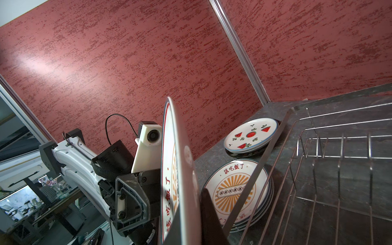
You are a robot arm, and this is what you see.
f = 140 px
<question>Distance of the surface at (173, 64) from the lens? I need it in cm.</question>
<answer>71.8</answer>
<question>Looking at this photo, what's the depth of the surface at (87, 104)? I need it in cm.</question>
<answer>65.3</answer>
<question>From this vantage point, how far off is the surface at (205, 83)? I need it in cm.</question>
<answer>75.9</answer>
